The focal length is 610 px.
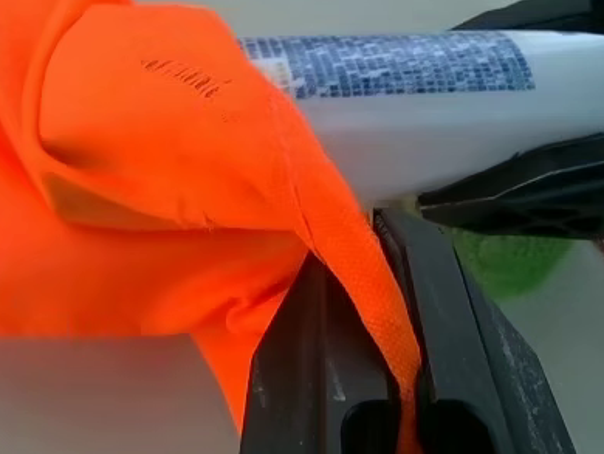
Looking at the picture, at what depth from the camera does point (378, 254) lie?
0.071 metres

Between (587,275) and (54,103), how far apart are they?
0.159 metres

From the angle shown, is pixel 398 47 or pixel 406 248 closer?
pixel 406 248

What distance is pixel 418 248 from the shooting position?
78 millimetres

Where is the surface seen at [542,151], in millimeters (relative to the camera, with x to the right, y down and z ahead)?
(51, -16, 128)

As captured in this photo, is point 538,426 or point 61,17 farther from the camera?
point 61,17

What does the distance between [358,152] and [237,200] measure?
0.037m

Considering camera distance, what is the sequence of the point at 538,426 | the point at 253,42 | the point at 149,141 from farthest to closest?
the point at 253,42, the point at 149,141, the point at 538,426

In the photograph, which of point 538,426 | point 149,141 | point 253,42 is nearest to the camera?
point 538,426

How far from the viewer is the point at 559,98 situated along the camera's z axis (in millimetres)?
125

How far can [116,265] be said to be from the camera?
5.05 inches

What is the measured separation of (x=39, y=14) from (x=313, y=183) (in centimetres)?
9.1

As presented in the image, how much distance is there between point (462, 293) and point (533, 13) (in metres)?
0.105

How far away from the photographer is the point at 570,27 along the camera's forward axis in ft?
0.482

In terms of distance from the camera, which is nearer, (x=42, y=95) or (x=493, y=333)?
(x=493, y=333)

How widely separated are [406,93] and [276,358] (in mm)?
71

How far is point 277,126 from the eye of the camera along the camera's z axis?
8.2 cm

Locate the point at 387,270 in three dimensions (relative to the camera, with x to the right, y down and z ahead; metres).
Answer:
(0.010, 0.005, 0.071)

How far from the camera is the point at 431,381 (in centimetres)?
6.2

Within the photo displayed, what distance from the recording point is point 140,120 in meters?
0.095

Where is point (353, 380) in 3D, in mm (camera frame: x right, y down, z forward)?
(5, 16, 64)

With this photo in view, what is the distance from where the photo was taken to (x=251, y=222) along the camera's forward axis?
0.095m

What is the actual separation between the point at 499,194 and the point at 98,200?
81 millimetres
